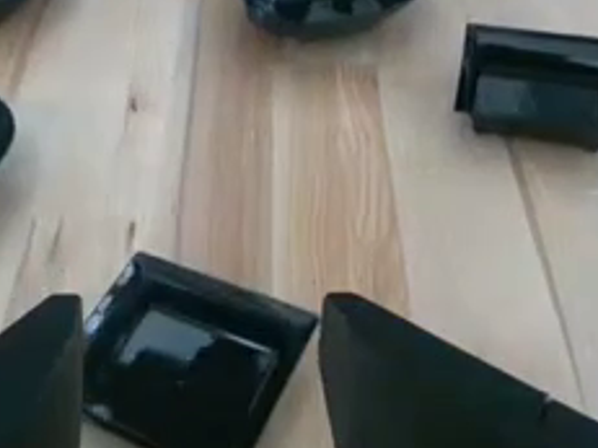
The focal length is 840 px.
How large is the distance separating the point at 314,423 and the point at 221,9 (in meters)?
0.228

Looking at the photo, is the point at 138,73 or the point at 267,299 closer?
the point at 267,299

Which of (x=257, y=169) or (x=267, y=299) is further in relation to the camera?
(x=257, y=169)

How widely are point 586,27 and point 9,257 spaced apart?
0.271 metres

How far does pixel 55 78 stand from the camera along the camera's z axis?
360mm

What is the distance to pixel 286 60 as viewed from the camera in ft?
1.227

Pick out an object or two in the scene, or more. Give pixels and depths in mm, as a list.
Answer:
- square plate (187, 363): 248 mm

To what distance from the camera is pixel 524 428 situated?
0.244ft

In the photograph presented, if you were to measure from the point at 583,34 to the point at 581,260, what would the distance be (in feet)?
0.452

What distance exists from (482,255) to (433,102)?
0.084 m

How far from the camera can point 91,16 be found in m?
0.396

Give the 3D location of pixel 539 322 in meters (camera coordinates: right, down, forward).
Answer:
(0.072, 0.030, 0.278)

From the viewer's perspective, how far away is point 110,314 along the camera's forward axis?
0.841 feet

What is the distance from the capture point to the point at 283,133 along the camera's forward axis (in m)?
0.338

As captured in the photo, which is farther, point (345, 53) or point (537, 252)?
point (345, 53)

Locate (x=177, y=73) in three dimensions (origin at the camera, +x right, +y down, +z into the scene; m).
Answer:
(-0.054, -0.066, 0.366)

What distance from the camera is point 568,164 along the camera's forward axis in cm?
33.2

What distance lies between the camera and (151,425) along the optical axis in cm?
23.4
